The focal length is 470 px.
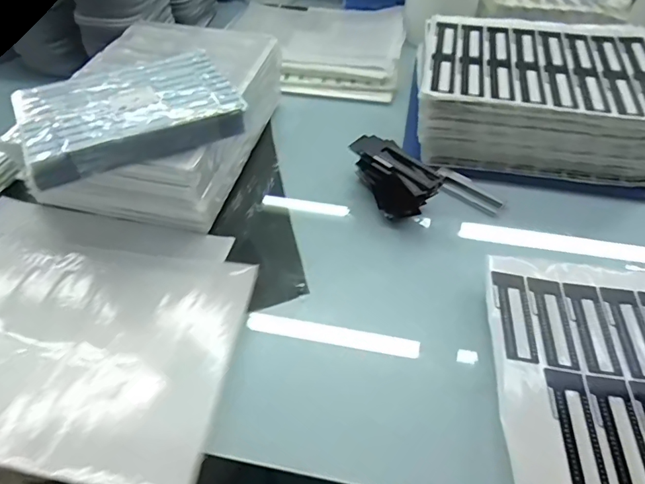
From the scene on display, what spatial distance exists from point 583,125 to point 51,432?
21.69 inches

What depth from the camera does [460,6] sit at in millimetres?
759

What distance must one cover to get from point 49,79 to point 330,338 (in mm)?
614

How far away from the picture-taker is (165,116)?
0.409 m

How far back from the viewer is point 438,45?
1.880 feet

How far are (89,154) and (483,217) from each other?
1.263 feet

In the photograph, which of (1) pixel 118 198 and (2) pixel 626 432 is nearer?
(2) pixel 626 432

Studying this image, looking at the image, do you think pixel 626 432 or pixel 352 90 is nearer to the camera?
pixel 626 432

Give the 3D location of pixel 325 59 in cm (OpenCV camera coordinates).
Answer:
(0.4, -26.4, 67.6)

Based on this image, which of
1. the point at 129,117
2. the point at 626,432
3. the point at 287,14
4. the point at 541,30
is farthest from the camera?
the point at 287,14

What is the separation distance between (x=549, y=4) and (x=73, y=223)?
74.1 cm

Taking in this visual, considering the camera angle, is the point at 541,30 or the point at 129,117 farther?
the point at 541,30

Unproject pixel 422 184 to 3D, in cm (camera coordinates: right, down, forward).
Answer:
(9.9, -5.6, 45.9)

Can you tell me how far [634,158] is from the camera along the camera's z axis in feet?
1.645

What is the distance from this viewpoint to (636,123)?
47.2cm

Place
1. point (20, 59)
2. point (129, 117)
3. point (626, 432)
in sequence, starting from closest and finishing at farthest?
point (626, 432) < point (129, 117) < point (20, 59)

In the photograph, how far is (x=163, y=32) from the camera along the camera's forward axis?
1.898 feet

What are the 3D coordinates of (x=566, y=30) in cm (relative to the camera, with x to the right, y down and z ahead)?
(31.3, -27.1, 59.8)

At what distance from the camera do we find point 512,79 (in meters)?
0.528

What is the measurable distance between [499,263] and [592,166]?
0.200 meters

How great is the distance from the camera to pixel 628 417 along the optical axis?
33.9cm

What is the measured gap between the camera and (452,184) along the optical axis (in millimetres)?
529
